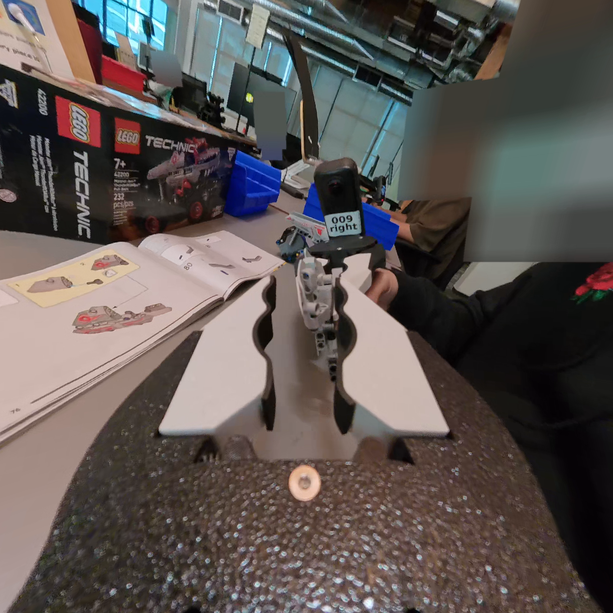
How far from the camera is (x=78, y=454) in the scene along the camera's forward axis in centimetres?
13.9

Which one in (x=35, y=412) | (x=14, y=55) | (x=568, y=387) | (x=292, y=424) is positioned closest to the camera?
(x=35, y=412)

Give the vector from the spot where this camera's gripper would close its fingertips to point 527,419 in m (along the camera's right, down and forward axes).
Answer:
(0.211, 0.123, 0.093)

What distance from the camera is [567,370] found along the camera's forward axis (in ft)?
0.77

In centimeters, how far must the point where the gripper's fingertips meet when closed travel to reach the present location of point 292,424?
11.9

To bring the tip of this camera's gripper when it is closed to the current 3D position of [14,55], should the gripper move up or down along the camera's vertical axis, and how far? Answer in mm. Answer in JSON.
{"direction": "up", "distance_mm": 236}

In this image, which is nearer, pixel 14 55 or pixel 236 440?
pixel 236 440

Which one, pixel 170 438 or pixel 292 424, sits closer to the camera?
pixel 170 438

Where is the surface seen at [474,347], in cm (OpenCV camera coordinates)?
(22.2, 5.4, 33.9)

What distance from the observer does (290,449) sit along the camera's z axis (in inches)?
7.34

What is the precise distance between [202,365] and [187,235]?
14.89 inches

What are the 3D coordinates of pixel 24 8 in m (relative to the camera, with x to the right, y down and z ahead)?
(-0.292, -0.308, 0.266)

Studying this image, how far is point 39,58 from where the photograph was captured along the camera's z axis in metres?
0.28

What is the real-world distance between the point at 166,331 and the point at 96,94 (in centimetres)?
24.4

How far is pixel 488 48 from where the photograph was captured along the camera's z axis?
127.08 inches

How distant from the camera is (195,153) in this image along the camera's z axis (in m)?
0.36

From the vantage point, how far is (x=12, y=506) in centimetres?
11.5

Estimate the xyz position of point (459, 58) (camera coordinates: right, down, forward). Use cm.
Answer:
(209.8, -340.5, 353.3)

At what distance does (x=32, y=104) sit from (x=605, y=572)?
0.55m

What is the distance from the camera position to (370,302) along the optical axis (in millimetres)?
111

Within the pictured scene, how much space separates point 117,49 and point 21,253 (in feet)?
18.61

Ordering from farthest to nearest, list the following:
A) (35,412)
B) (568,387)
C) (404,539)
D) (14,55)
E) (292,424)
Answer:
(14,55) → (568,387) → (292,424) → (35,412) → (404,539)

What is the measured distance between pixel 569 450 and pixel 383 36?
5994 millimetres

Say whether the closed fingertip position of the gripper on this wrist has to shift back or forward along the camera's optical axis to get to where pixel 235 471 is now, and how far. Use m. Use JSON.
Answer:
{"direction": "back", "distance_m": 0.101}

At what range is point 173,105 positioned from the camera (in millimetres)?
3495

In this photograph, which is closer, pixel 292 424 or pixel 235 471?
pixel 235 471

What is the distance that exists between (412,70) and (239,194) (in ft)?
20.36
